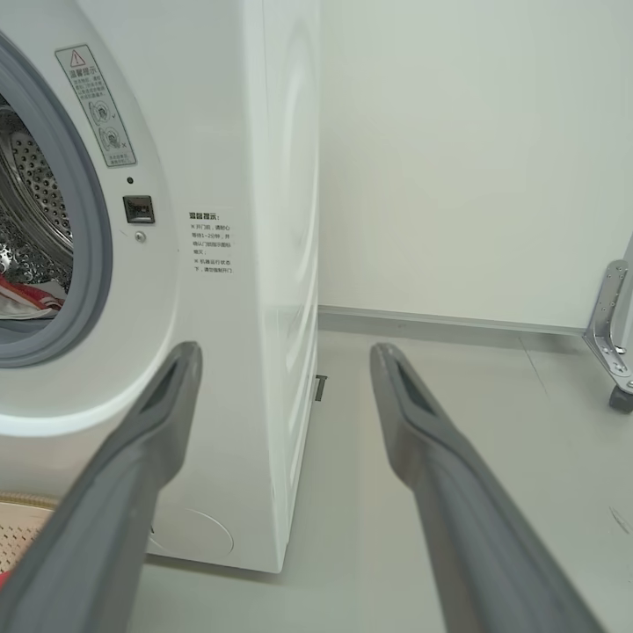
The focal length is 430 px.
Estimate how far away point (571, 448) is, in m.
0.712
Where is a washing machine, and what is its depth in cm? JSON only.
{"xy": [71, 139], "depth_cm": 30.6}
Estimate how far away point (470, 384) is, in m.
0.868
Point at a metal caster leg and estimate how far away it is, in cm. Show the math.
Position in the image: (626, 394)
Edges: (603, 279), (620, 410)
Size in the image = sqrt((620 - 603)^2 + (410 - 279)^2) = 132 px
True size: about 25.3 cm
Distance from the camera = focal length * true size / size in the image = 430 * 25.3 / 132 = 82.4 cm
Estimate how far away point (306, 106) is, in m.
0.467
